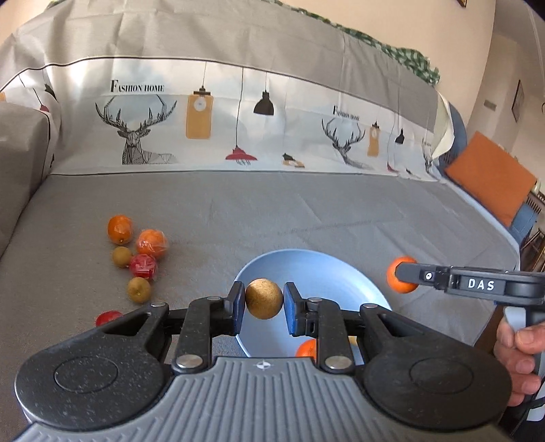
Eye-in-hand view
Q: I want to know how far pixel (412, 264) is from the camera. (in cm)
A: 19.9
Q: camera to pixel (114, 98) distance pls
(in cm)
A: 43.3
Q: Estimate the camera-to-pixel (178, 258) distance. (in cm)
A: 30.6
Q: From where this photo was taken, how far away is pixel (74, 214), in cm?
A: 30.0
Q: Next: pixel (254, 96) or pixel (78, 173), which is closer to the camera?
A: pixel (78, 173)
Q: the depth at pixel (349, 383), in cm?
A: 5.1
